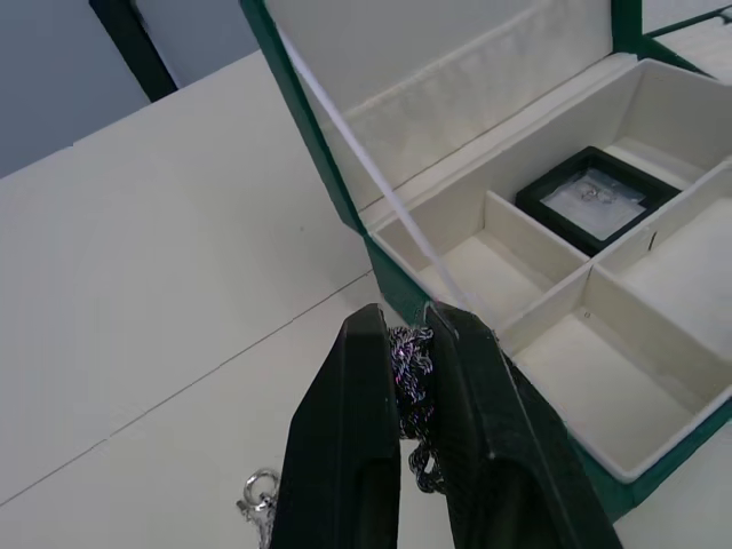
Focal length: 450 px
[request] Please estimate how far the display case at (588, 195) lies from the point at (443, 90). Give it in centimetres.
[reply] 11.5cm
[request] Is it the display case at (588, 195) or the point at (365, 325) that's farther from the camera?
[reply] Farther: the display case at (588, 195)
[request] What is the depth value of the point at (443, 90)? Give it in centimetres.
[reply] Looks like 25.3cm.
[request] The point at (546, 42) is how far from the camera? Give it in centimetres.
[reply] Maybe 27.2cm.
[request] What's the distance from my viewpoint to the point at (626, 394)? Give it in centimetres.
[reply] Depth: 21.5cm.
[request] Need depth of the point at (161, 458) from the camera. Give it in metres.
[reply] It's roughly 0.253m from the lens.
